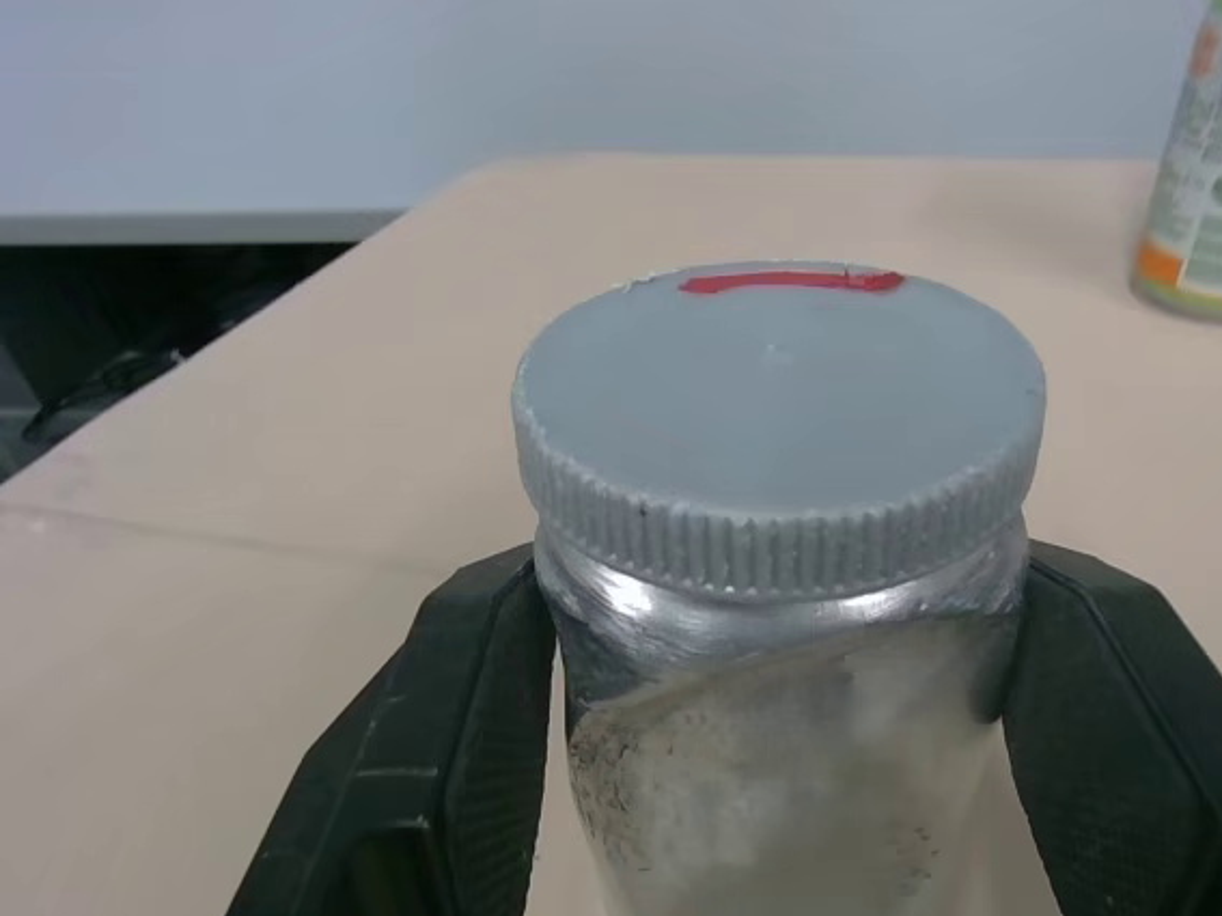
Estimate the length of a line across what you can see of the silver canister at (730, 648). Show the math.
Physical size ≈ 4.4 cm
Edges: (561, 648), (1011, 648)
Apparent size = 1011 − 561 = 450 px
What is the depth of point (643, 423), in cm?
7.5
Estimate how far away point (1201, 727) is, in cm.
6.2
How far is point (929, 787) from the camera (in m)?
0.085
